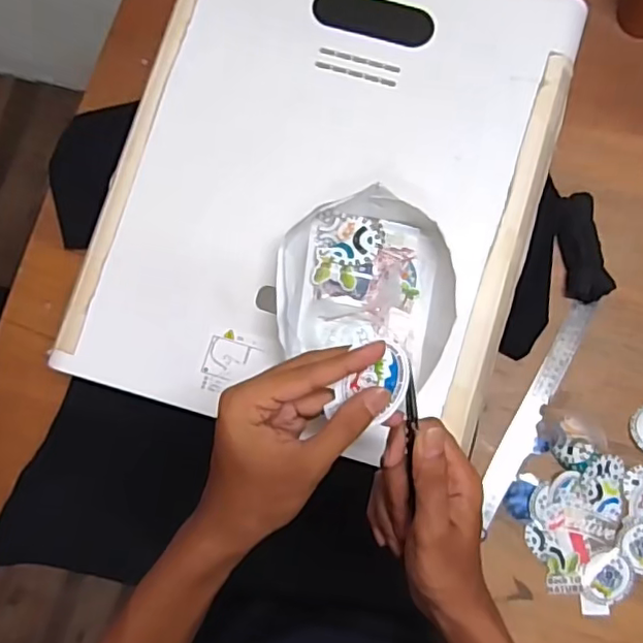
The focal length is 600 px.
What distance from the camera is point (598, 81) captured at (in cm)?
77.6

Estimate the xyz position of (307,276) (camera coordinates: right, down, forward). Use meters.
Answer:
(-0.012, -0.040, 0.557)

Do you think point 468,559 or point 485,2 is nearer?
point 468,559

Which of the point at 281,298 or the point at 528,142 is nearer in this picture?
the point at 281,298

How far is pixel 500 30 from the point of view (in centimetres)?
60.1

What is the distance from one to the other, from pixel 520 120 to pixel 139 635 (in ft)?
1.757

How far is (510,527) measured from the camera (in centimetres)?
66.9

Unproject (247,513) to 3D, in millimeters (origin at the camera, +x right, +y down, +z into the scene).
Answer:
(-43, 113, 347)

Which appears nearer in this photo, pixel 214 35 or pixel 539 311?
pixel 214 35

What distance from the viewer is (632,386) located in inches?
27.44

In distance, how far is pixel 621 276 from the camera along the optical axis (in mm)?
714

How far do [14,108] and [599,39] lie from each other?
5.242 ft

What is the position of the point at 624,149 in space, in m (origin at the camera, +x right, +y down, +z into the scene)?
(0.385, -0.216, 0.755)

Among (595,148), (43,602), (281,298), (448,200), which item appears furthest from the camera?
(43,602)

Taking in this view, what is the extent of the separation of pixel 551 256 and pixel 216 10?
458 millimetres

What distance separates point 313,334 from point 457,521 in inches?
9.08

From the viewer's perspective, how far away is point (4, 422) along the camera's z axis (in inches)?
29.02

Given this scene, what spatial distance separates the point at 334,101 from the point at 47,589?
1396 mm

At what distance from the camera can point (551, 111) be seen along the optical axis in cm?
59.0

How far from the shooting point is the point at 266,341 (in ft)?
1.846

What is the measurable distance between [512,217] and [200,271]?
11.88 inches

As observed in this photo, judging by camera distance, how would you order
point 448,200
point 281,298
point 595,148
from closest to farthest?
point 281,298 → point 448,200 → point 595,148

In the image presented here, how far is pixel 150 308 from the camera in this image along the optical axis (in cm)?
58.4
